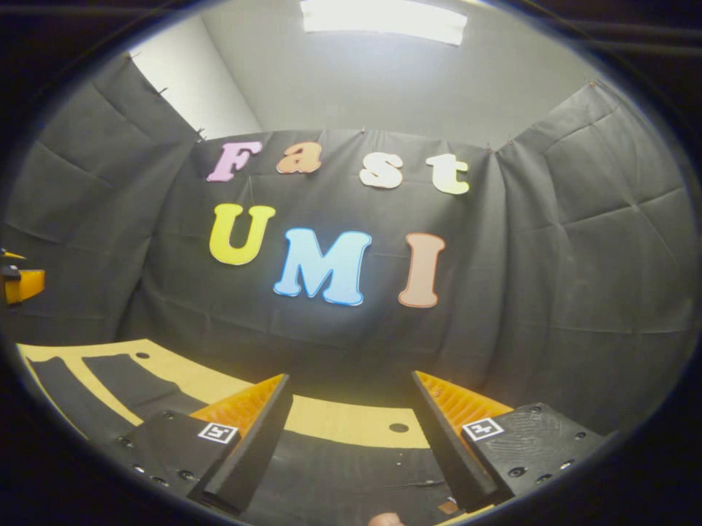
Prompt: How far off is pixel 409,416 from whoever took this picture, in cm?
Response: 51.5 cm, roughly.

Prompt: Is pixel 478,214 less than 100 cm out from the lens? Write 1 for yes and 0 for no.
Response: 1

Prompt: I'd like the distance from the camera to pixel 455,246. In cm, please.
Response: Close to 77.3 cm.

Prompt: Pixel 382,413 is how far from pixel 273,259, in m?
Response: I get 0.646 m.

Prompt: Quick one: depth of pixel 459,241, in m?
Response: Close to 0.781 m.

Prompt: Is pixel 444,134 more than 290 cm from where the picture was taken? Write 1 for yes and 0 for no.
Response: 0

